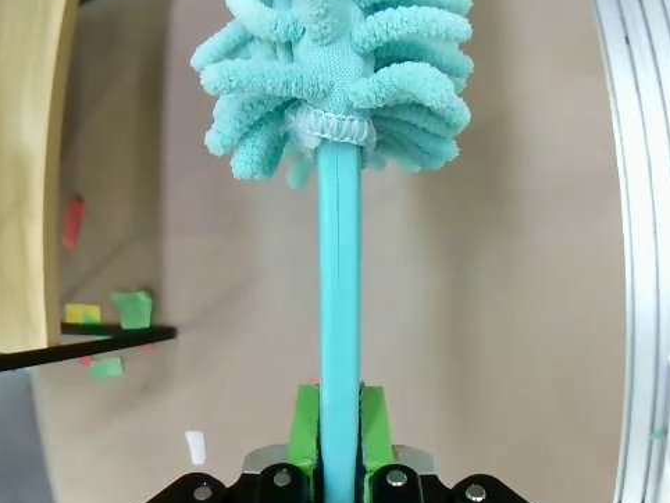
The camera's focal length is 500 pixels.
the spot at pixel <282, 346> depth estimate (centimetres): 42.4
3D dist the spot at pixel <128, 170> to the spot at pixel <9, 466> (centimetres): 209.7
camera-nearest of the spot at pixel <546, 198> and the spot at pixel <637, 117>: spot at pixel <546, 198>
camera-to-spot at pixel <128, 170> distance (centimetres): 48.0
the spot at pixel <9, 466> z distance from camera (centimetres): 179.0
estimated depth of the spot at pixel <312, 300> (centimetres): 41.8
